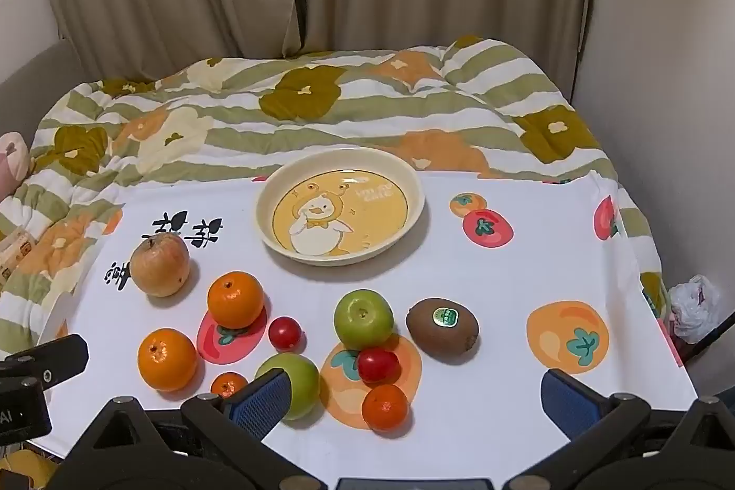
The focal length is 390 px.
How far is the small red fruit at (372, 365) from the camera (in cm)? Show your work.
True size ≈ 3.5 cm
Edges: (357, 368), (398, 361)
Apparent size = √((398 − 357)² + (368 − 361)²) = 42 px
Depth = focal length × true size ÷ apparent size = 390 × 3.5 ÷ 42 = 32.5 cm
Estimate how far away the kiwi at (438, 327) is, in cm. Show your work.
True size ≈ 6.5 cm
Edges: (406, 316), (476, 340)
Apparent size = √((476 − 406)² + (340 − 316)²) = 74 px
Depth = focal length × true size ÷ apparent size = 390 × 6.5 ÷ 74 = 34.3 cm
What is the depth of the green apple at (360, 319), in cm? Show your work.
True size ≈ 5.0 cm
Edges: (334, 326), (391, 311)
Apparent size = √((391 − 334)² + (326 − 311)²) = 59 px
Depth = focal length × true size ÷ apparent size = 390 × 5.0 ÷ 59 = 33.1 cm
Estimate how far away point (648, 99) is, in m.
0.877
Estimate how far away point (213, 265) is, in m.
0.412
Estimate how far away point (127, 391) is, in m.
0.311
